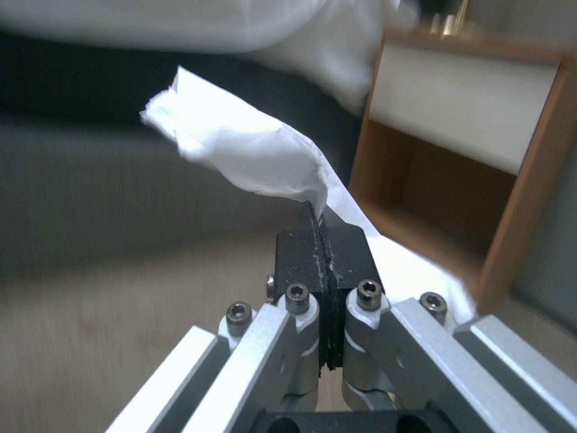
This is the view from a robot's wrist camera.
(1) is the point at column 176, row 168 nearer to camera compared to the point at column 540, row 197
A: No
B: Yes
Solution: B
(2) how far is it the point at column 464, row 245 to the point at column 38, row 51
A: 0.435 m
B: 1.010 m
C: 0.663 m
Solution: B
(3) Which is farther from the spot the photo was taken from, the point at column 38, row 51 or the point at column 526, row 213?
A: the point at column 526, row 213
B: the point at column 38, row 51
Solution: A
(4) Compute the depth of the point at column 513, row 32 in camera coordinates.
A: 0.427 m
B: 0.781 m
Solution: B
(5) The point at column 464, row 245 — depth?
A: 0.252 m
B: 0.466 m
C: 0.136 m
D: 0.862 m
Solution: D
